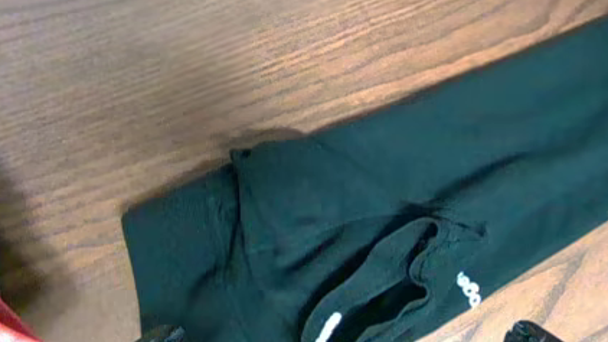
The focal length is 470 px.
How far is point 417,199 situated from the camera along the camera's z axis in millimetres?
365

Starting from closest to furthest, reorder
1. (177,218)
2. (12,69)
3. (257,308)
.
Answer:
(257,308)
(177,218)
(12,69)

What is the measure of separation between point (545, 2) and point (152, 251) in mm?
432

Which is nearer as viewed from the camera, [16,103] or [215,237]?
[215,237]

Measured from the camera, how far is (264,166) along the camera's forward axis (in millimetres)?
359

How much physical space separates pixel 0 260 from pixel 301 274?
21.1cm

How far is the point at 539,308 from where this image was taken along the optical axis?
0.36 meters

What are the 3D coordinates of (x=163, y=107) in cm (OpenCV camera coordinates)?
(-11.1, -5.0, 38.7)

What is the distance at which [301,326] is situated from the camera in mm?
324

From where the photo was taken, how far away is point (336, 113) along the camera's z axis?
398mm

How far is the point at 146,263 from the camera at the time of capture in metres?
0.34

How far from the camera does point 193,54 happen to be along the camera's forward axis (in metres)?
0.40

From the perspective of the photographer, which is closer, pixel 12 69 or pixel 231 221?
pixel 231 221

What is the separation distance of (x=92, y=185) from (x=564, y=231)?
381mm

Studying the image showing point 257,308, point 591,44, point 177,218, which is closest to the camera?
point 257,308

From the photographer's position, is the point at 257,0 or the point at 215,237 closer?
the point at 215,237

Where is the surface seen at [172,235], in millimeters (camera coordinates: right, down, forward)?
(-95, 47, 350)

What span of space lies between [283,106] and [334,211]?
10.2cm

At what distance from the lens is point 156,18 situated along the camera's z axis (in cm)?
41.1

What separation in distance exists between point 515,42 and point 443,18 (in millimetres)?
74

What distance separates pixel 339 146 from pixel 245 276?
0.13 metres

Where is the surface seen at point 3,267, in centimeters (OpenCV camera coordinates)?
(-20.9, 6.8, 34.3)

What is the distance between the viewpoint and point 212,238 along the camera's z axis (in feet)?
1.14
